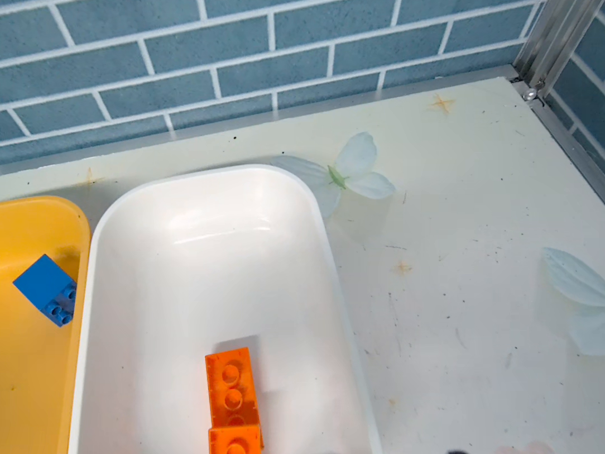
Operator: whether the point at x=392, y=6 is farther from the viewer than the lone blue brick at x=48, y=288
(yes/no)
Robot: yes
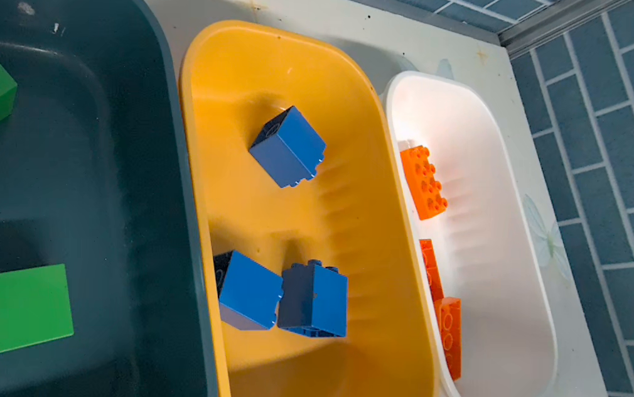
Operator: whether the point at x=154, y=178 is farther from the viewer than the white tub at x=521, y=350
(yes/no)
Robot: no
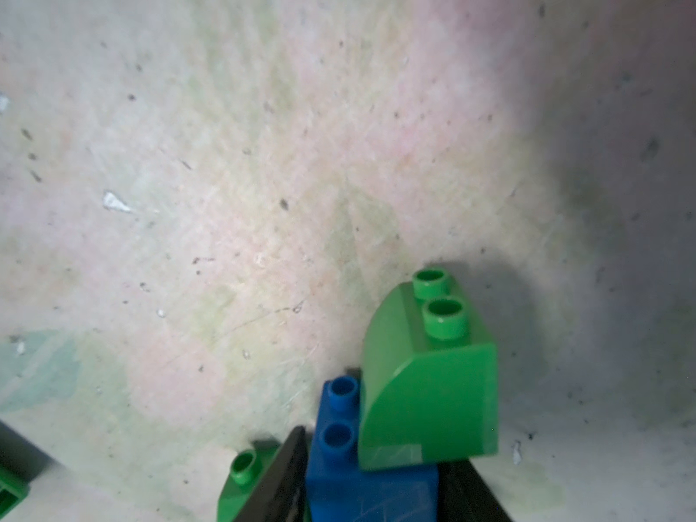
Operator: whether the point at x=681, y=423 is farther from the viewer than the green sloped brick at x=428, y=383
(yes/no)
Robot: yes
